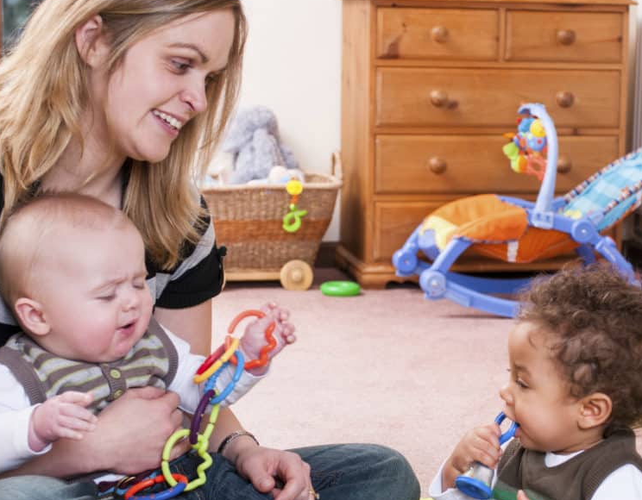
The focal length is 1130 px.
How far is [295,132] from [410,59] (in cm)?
60

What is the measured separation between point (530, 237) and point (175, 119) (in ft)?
7.07

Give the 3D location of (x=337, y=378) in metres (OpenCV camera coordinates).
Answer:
(0.04, 0.30, 2.68)

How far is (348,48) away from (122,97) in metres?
2.68

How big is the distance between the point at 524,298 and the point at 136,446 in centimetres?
46

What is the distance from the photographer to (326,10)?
401cm

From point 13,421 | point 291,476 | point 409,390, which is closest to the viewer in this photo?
point 13,421

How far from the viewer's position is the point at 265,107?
392cm

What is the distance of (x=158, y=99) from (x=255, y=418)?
1179 mm

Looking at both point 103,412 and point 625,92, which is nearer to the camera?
point 103,412

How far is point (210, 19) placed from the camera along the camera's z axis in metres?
1.31

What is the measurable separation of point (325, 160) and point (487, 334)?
3.97ft

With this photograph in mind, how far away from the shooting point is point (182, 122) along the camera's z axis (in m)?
1.35

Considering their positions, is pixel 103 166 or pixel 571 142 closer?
pixel 103 166

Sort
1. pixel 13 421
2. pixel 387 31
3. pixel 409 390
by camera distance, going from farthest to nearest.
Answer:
pixel 387 31 > pixel 409 390 > pixel 13 421

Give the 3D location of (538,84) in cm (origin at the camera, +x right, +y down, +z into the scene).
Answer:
(71, -54, 369)

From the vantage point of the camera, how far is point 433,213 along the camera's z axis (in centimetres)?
358

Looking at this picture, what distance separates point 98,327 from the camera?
124 cm

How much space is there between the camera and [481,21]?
364cm

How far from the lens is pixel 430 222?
3.49 meters

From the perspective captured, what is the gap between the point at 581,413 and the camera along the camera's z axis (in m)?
1.20

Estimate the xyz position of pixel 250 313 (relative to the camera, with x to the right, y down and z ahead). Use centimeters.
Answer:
(-8, 7, 133)

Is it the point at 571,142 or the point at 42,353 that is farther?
the point at 571,142
